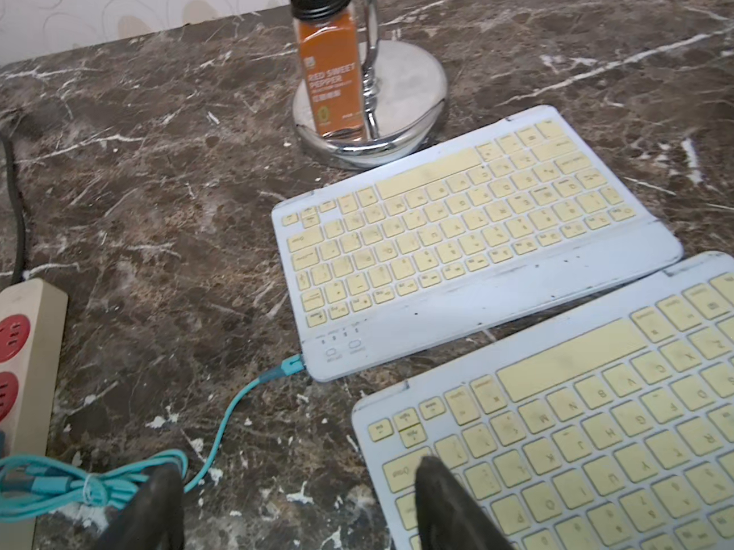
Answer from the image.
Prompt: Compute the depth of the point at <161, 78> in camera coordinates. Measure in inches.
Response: 17.2

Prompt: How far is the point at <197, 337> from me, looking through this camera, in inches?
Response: 10.8

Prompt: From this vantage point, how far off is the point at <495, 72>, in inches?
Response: 14.8

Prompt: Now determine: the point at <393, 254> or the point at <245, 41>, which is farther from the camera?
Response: point at <245, 41>

